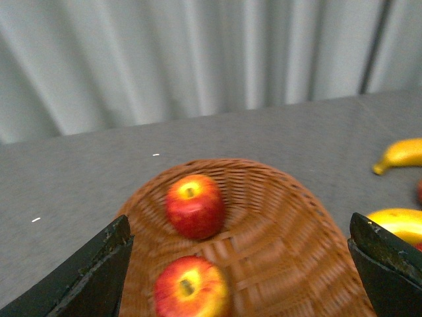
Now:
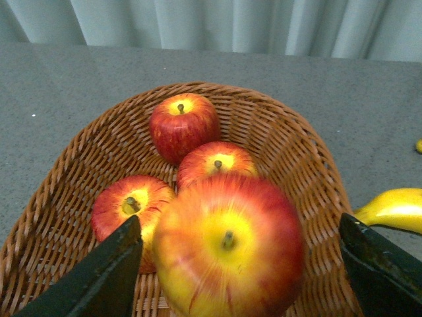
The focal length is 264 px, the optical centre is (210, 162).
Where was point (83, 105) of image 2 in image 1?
[82, 197]
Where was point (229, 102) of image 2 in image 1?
[222, 172]
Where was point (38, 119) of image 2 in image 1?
[42, 222]
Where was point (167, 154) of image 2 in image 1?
[186, 233]
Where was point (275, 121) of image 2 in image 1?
[266, 181]
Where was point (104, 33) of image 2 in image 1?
[81, 122]
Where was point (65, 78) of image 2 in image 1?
[55, 174]
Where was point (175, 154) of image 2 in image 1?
[194, 232]
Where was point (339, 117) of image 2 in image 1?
[308, 158]
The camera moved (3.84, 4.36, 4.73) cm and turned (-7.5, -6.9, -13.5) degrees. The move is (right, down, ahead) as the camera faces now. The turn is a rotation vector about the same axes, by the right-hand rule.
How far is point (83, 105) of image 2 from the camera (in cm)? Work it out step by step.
Same point in image 1: (82, 197)
Lens distortion: small
Corrected for the turn = (82, 197) rotated by (7.5, 6.9, 13.5) degrees = (119, 136)
Parallax in x = 119 − 83 = 36 px
Pixels from centre = 119 − 210 = -91 px
Depth = (focal length × move right − pixels from centre × move ahead) / parallax = (264 × 3.84 − (-91) × 4.73) / 36 = (1013.76 − (-430.43)) / 36 = 1444.19 / 36 = 40.1 cm
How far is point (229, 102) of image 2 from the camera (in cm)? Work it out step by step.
Same point in image 1: (222, 172)
Lens distortion: small
Corrected for the turn = (222, 172) rotated by (7.5, 6.9, 13.5) degrees = (255, 144)
Parallax in y = 144 − 102 = 42 px
Pixels from centre = 144 − 162 = -18 px
Depth = (focal length × move down − pixels from centre × move ahead) / parallax = (264 × 4.36 − (-18) × 4.73) / 42 = (1151.04 − (-85.14)) / 42 = 1236.18 / 42 = 29.4 cm
